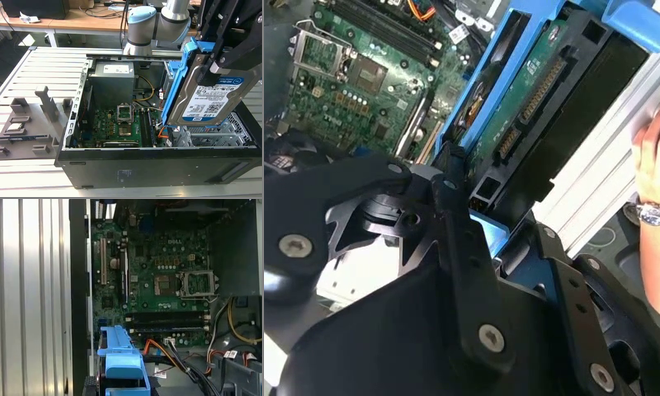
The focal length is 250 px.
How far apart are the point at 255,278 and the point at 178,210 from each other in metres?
0.145

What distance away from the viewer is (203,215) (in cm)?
37.7

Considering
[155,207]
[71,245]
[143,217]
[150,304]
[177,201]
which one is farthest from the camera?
[150,304]

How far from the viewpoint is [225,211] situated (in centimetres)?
36.0

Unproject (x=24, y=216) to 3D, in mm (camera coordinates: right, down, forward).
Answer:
(-211, -161, 473)

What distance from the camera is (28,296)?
473mm

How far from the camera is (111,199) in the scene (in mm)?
344

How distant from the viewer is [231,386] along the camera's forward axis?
42.2 centimetres

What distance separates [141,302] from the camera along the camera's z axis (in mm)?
483

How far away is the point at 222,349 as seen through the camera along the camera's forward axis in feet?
1.655

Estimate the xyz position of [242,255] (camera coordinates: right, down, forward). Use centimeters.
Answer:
(16.9, -6.5, 40.3)

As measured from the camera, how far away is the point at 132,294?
1.570 ft

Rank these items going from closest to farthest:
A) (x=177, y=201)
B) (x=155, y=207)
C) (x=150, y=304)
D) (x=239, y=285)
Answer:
1. (x=177, y=201)
2. (x=155, y=207)
3. (x=239, y=285)
4. (x=150, y=304)

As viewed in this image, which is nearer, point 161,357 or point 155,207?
point 155,207

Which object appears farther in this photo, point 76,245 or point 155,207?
point 155,207

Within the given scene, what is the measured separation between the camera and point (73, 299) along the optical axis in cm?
31.2

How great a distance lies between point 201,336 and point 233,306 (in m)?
0.090

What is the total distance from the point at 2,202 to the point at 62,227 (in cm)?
13.1

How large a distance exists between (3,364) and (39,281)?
17.6 cm

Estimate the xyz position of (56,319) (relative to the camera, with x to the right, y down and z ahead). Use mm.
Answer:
(-146, 42, 480)

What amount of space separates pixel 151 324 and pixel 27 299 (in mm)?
244

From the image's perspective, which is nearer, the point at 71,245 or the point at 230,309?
the point at 71,245

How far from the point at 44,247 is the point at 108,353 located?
0.396 metres
